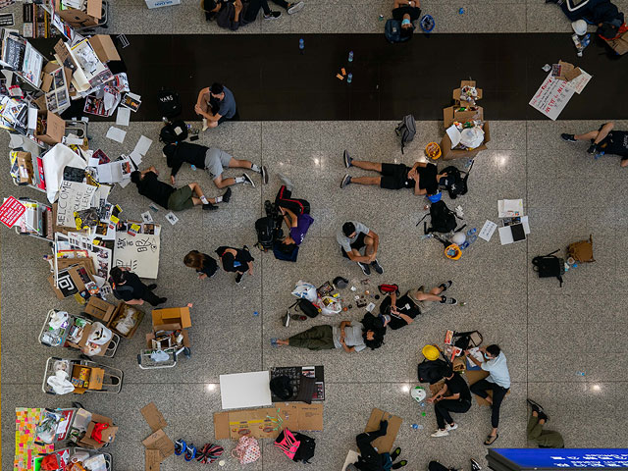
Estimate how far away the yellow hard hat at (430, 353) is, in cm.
574.2
